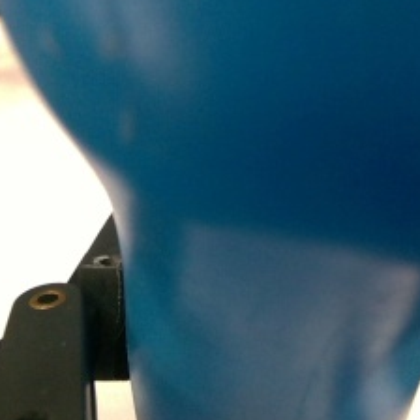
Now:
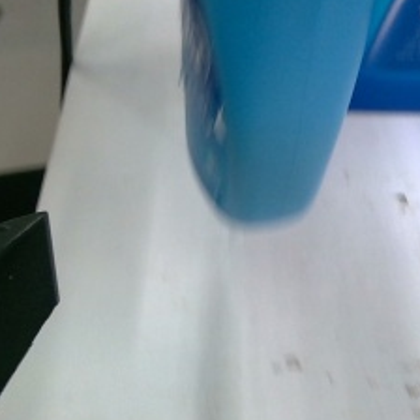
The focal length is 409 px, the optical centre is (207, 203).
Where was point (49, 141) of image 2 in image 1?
out of view
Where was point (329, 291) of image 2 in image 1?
hidden
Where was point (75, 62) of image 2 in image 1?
out of view
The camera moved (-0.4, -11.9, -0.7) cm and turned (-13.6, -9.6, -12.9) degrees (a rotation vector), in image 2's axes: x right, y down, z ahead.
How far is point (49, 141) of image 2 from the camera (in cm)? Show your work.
Match in image 1: out of view, so can't triangulate
Depth by eye ~ 118.5 cm
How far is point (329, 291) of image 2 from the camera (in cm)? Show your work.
Match in image 1: hidden, so can't triangulate
Depth by eye ~ 25.1 cm
